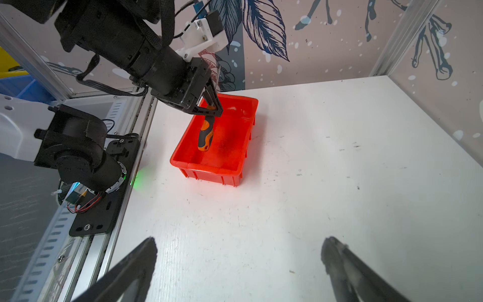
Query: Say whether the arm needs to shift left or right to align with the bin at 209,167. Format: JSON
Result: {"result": "left"}
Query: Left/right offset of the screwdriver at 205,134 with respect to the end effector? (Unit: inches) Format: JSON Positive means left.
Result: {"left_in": 2.3}
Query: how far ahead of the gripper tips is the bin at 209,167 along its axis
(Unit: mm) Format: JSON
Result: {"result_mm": 187}
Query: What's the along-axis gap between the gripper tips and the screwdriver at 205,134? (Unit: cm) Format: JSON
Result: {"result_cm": 22.1}
